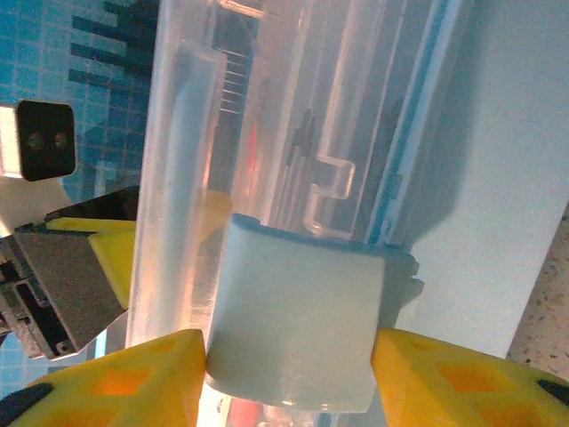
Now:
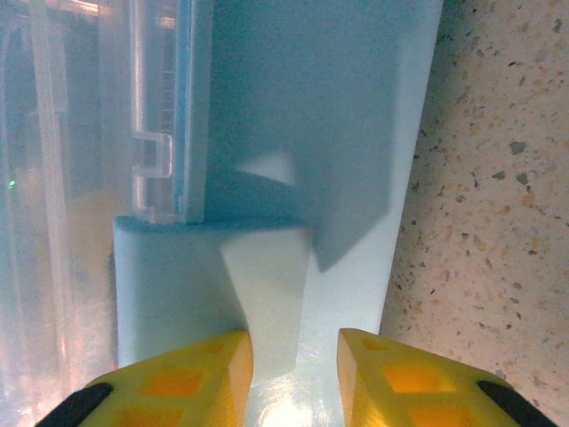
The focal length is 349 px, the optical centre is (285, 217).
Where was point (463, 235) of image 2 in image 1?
out of view
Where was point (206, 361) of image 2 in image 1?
on the gripper
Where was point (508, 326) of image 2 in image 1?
out of view
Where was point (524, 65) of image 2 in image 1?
out of view
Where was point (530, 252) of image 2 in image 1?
out of view
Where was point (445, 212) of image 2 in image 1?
out of view
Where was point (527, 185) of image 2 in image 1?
out of view
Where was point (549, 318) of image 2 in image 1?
out of view
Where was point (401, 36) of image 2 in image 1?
out of view
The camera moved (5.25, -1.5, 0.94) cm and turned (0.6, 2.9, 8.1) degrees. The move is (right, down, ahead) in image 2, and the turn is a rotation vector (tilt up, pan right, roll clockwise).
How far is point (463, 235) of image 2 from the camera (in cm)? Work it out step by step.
Match in image 1: out of view, so can't triangulate
Depth by eye ≈ 11.0 cm
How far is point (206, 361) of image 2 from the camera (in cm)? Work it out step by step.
Match in image 1: it moves with the camera, so can't triangulate
Depth by eye ≈ 7.2 cm
